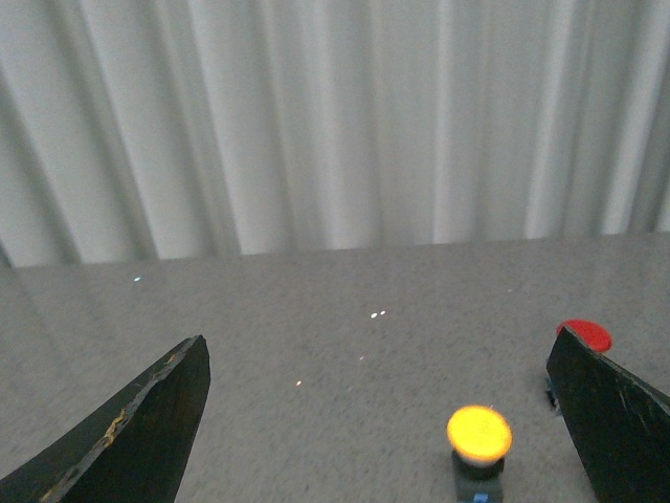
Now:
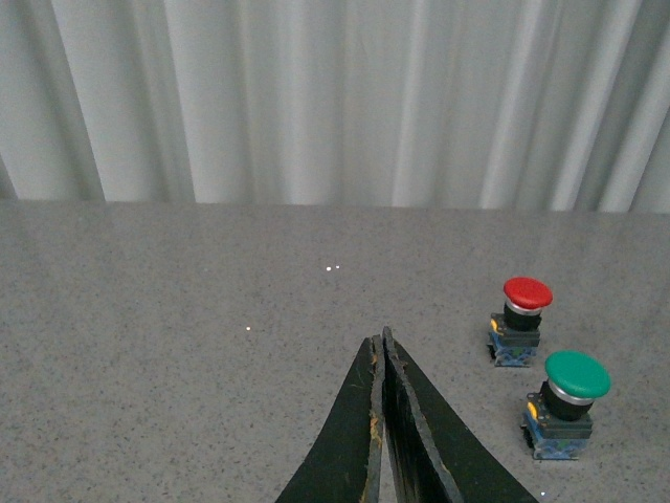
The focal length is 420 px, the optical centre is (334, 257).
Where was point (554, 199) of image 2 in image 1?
[605, 221]
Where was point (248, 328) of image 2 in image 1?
[298, 383]
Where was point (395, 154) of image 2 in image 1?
[432, 192]
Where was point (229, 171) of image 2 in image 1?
[272, 222]
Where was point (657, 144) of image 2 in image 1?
out of view
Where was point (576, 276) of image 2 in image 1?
[638, 306]
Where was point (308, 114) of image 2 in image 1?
[343, 162]
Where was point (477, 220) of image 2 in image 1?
[524, 251]
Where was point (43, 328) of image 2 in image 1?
[108, 391]
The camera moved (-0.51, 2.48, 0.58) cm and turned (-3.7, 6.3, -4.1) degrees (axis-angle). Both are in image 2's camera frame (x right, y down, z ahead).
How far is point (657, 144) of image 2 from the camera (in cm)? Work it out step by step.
Match in image 1: out of view, so can't triangulate
Depth by eye ~ 61.5 cm
